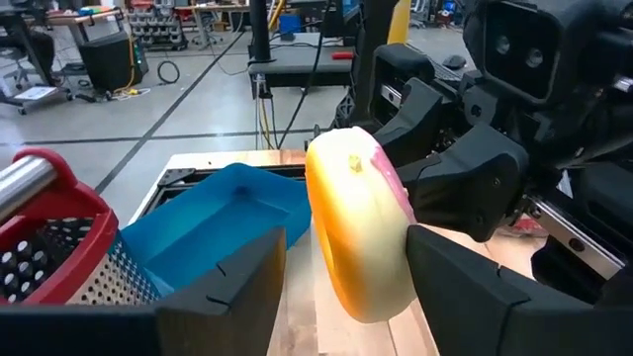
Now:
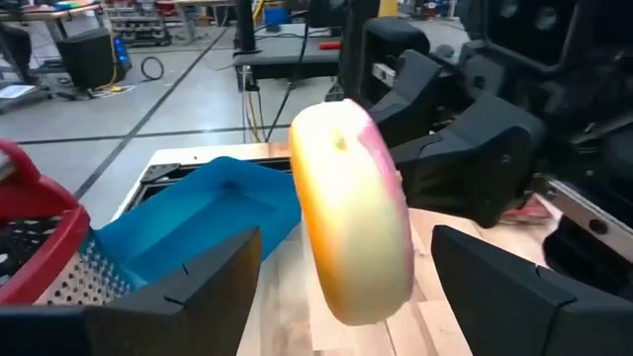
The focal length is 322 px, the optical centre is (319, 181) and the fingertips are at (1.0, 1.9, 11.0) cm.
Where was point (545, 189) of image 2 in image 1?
[532, 209]
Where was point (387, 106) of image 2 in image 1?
[393, 129]
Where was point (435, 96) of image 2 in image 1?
[437, 121]
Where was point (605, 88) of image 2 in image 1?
[592, 118]
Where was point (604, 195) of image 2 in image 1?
[583, 216]
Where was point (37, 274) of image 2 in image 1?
[74, 271]
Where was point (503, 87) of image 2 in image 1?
[497, 117]
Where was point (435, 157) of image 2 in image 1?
[434, 178]
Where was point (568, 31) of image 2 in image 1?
[552, 71]
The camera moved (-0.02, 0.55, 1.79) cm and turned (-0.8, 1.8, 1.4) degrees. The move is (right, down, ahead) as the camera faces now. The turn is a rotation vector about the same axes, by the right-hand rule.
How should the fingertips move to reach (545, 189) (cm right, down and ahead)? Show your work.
Match in image 1: (532, 209)
Lens distortion: small
With the camera's turn undone = (532, 209) rotated by (0.8, -1.8, -1.4) degrees = (518, 199)
Parallax in x = 518 - 545 = -27 px
Pixels from centre = 518 - 319 = 199 px
Depth = (focal length * move right - pixels from centre * move ahead) / parallax = (322 * (-0.02) - 199 * 1.79) / (-27) = (-6.44 - 356.21) / (-27) = -362.65 / (-27) = 13.4 cm
Right of the camera = (x - centre x) * depth / focal length = (545 - 319) * 13.4 / 322 = 9.4 cm
Down from the camera = (y - centre y) * depth / focal length = (189 - 181) * 13.4 / 322 = 0.3 cm
From the fingertips = (right, down, depth) - fingertips = (9.4, 0.3, 13.4) - (1.0, 1.9, 11.0) = (8.4, -1.6, 2.4) cm
Between the fingers? no
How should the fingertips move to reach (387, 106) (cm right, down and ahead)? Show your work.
Match in image 1: (393, 129)
Lens distortion: small
With the camera's turn undone = (393, 129) rotated by (0.8, -1.8, -1.4) degrees = (381, 123)
Parallax in y = 123 - 106 = 17 px
Pixels from centre = 123 - 181 = -58 px
Depth = (focal length * move down - pixels from centre * move ahead) / parallax = (322 * 0.55 - (-58) * 1.79) / 17 = (177.1 - (-103.82)) / 17 = 280.92 / 17 = 16.5 cm
Right of the camera = (x - centre x) * depth / focal length = (387 - 319) * 16.5 / 322 = 3.5 cm
Down from the camera = (y - centre y) * depth / focal length = (106 - 181) * 16.5 / 322 = -3.8 cm
From the fingertips = (right, down, depth) - fingertips = (3.5, -3.8, 16.5) - (1.0, 1.9, 11.0) = (2.5, -5.7, 5.5) cm
Between the fingers? no
